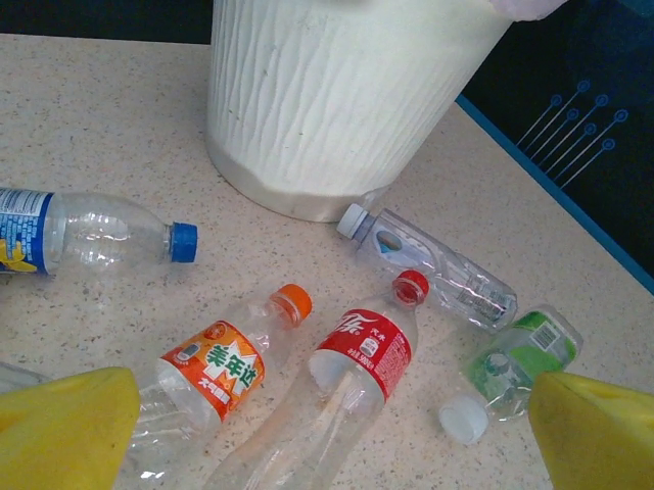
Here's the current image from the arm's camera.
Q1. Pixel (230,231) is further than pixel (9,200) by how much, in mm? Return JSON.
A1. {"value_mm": 121}

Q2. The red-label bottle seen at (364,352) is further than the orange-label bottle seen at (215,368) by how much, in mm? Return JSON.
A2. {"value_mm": 35}

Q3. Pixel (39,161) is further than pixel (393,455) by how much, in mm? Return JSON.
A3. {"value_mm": 53}

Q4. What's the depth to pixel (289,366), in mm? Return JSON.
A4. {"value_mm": 307}

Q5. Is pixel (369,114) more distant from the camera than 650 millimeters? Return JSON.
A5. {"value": false}

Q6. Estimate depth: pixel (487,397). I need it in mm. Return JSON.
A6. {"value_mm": 321}

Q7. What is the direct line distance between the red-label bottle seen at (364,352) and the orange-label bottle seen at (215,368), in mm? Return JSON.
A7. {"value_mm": 96}

